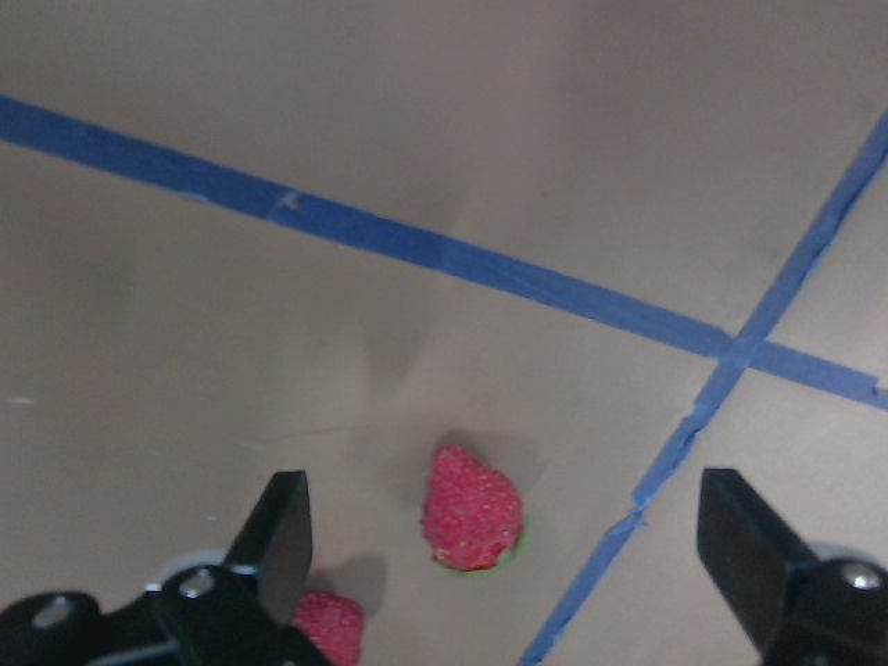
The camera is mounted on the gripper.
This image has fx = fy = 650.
Judging by the image, how wide do you think the strawberry seen at (x=473, y=502) is in inches?
=> 1.1 inches
So how far away from us is the strawberry seen at (x=473, y=502) in this picture in inches?
=> 7.2 inches
